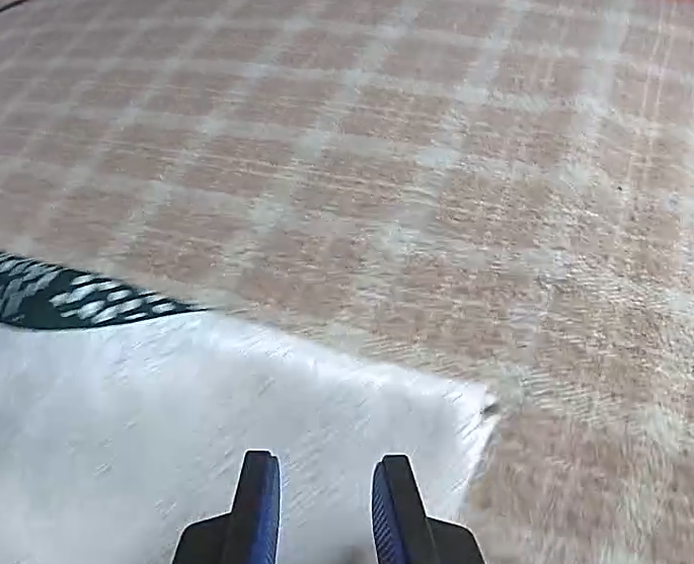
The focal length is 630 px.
Estimate the camera's range to the spot at pixel (371,257). I need it in mm. A rough figure will do. I'd say 176mm.
what is distance of the spot at pixel (601,103) to the camera
I need it in mm. A rough figure will do. I'd estimate 199mm.
What's the distance to the spot at pixel (201,145) from the camera position? I need it in mm. A rough figure will do. It's about 223mm away.
